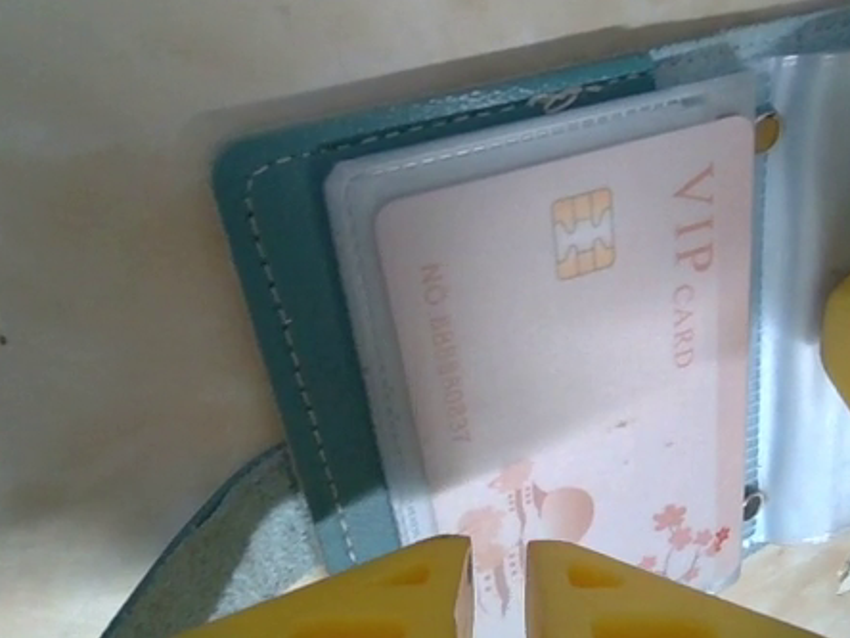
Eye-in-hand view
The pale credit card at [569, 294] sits 102 millimeters from the camera.
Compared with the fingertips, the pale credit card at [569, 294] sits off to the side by 9 millimeters right.
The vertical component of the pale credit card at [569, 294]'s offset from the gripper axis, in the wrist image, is 28 millimeters up.
